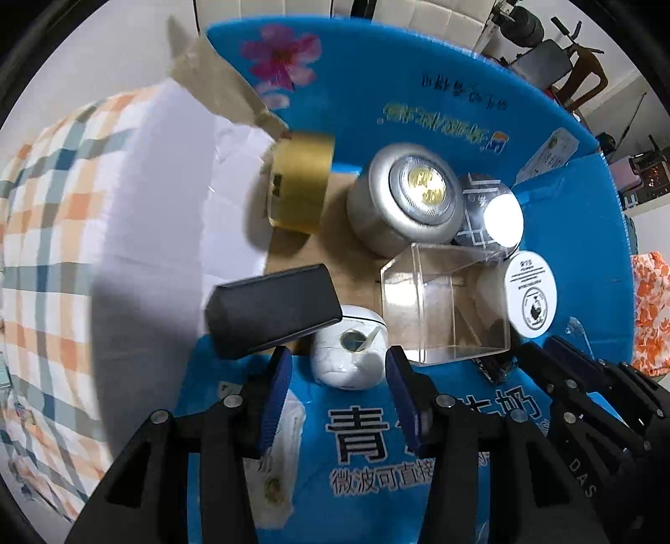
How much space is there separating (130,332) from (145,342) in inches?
0.40

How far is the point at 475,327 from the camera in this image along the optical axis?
0.176 metres

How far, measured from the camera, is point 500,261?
163 millimetres

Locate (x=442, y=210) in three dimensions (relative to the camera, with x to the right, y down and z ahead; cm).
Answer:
(6.2, -4.3, 13.7)

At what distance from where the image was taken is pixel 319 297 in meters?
0.116

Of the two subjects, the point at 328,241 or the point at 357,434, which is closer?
the point at 357,434

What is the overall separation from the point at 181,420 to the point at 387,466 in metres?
0.092

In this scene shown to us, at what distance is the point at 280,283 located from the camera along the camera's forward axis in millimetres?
108

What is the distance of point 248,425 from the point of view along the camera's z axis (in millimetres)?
72

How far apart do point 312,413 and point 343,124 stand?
0.583 feet

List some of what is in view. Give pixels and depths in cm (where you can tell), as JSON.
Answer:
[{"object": "white earbud case", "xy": [347, 359], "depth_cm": 13.1}, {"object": "gold tin", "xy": [302, 184], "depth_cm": 11.7}, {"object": "silver puck light", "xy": [411, 196], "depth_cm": 13.2}, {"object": "plaid cloth", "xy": [42, 250]}, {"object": "black plug adapter", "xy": [272, 309], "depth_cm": 10.3}, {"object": "clear plastic box", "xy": [443, 305]}]

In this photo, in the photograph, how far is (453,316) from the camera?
0.186 meters

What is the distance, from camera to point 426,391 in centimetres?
8.3

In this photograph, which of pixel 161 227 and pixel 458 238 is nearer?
pixel 161 227

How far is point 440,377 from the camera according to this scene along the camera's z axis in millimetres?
152

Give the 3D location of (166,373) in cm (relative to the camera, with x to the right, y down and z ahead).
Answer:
(-8.1, 4.2, 9.7)

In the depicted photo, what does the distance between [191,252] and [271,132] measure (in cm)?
9.7

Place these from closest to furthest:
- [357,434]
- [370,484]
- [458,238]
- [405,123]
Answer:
1. [370,484]
2. [357,434]
3. [405,123]
4. [458,238]
